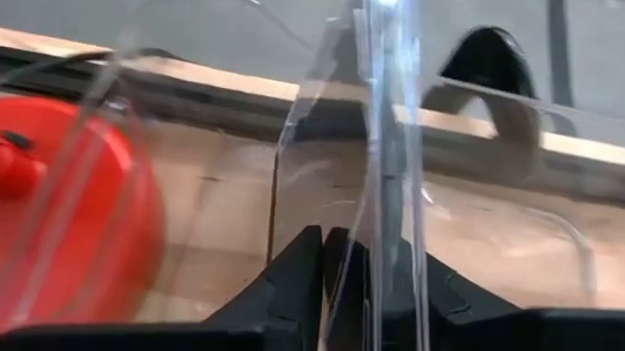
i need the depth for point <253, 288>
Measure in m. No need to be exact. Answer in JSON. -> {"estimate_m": 0.07}
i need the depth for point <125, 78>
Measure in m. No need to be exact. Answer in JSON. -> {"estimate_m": 0.22}
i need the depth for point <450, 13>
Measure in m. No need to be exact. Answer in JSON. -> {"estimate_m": 1.41}
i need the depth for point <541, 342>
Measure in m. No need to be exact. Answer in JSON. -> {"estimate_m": 0.04}
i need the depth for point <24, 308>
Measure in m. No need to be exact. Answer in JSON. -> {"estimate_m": 0.16}
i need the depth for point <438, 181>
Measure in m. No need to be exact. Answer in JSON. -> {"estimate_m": 0.23}
